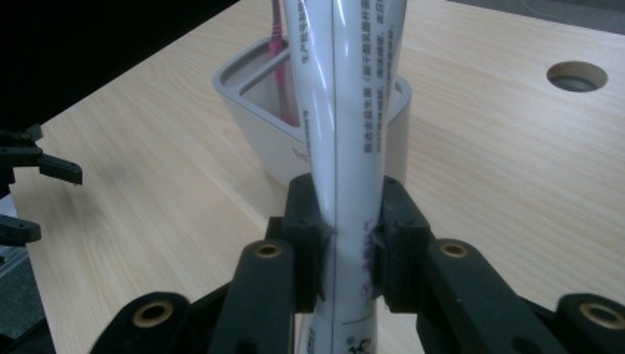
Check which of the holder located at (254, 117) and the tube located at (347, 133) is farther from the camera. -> The holder.
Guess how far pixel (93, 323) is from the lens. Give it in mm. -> 277 millimeters.
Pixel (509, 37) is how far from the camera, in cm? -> 37.8 centimeters.
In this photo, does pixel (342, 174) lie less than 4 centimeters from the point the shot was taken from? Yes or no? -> No.
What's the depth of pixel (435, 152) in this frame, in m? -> 0.303 meters.
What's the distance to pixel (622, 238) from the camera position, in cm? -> 22.4 centimeters.
